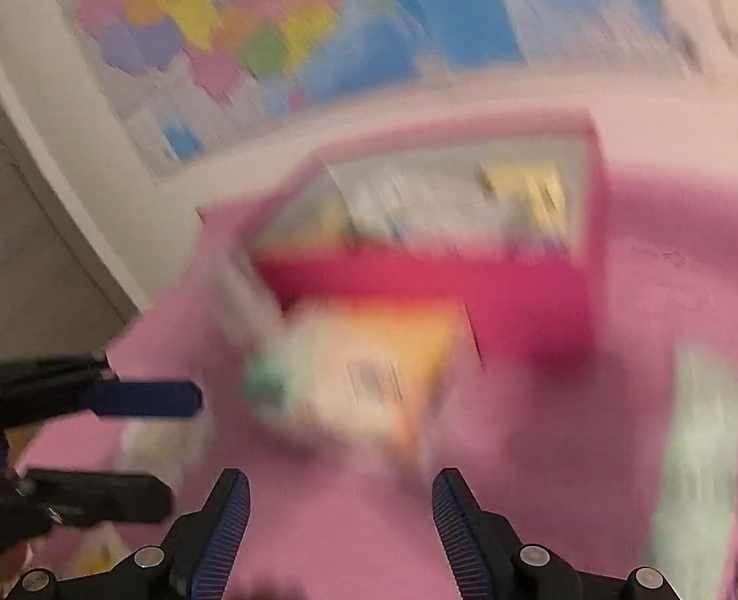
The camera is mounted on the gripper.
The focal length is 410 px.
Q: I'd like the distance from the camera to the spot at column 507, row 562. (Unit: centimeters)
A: 6.5 centimeters
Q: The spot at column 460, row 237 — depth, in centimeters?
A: 28.0 centimeters
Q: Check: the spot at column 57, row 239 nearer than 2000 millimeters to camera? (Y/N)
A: Y
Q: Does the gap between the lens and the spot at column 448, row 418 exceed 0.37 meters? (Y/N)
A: N
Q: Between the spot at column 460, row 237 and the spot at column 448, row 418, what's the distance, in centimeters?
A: 12.7 centimeters
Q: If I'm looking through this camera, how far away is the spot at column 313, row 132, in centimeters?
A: 48.4 centimeters
